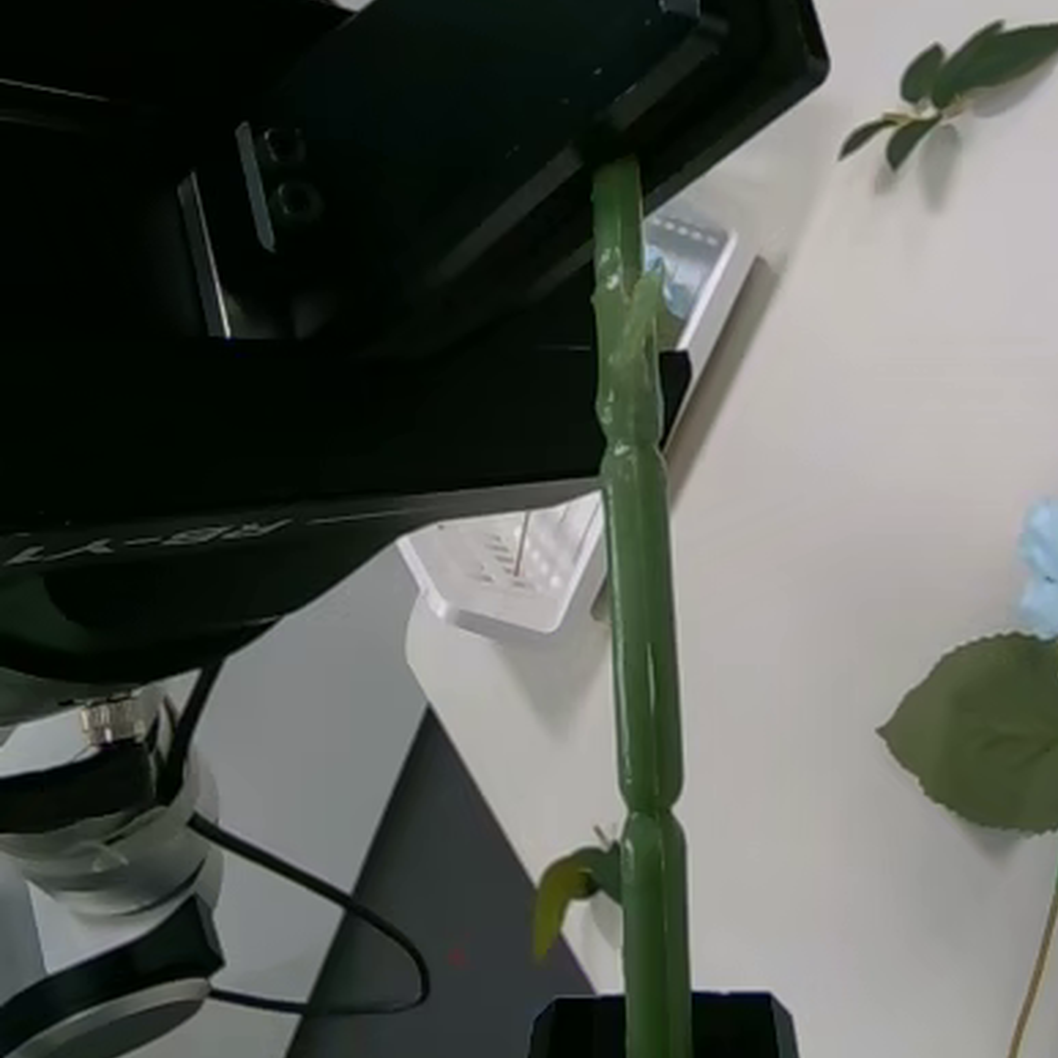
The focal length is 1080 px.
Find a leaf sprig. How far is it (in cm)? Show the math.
Pixel: (960, 66)
Opposite edges: (842, 159), (1028, 25)
Size in pixels = √((1028 − 842)² + (159 − 25)²) = 229 px
True size ≈ 15.2 cm
Distance = focal length × true size ÷ size in pixels = 1080 × 15.2 ÷ 229 = 71.7 cm
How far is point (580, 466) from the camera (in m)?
0.147
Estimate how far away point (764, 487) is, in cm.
71.0
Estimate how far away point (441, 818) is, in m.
2.634
